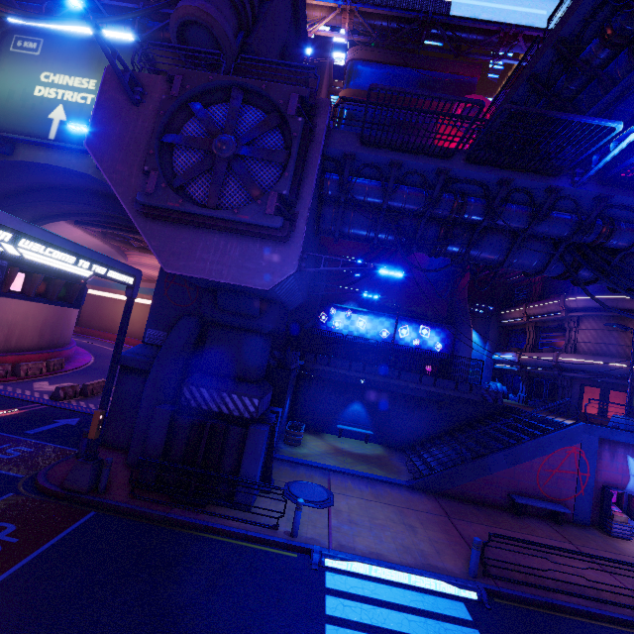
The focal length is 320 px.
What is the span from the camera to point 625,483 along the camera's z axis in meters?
15.4

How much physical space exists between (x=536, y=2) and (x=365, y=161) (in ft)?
124

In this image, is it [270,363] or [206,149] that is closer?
[206,149]

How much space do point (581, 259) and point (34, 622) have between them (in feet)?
58.1

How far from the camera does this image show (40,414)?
633 inches

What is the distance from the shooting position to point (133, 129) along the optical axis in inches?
388

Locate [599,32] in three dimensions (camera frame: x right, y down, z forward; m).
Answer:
(9.54, -9.61, 10.70)

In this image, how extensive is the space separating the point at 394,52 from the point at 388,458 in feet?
126

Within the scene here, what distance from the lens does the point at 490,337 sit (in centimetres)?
3456

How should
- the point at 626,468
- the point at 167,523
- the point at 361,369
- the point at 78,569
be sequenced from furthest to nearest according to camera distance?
1. the point at 361,369
2. the point at 626,468
3. the point at 167,523
4. the point at 78,569

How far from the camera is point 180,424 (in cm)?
1112

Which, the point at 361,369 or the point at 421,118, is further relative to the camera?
the point at 421,118

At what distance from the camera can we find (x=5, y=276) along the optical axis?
6.54 metres

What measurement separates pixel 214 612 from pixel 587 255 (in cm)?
1543

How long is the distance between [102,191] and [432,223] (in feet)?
56.7

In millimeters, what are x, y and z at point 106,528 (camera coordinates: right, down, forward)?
(-5826, 5854, 8773)

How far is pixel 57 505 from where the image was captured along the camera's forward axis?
9.33m

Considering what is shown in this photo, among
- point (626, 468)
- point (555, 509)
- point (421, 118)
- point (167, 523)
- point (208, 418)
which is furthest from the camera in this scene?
point (421, 118)

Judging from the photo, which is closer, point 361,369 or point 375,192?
point 375,192

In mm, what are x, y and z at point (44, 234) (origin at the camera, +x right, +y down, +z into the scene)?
(-6195, -1878, 7195)

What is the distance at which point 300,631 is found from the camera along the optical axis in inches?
267

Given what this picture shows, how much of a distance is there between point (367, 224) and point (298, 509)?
10047 millimetres

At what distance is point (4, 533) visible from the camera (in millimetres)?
7891
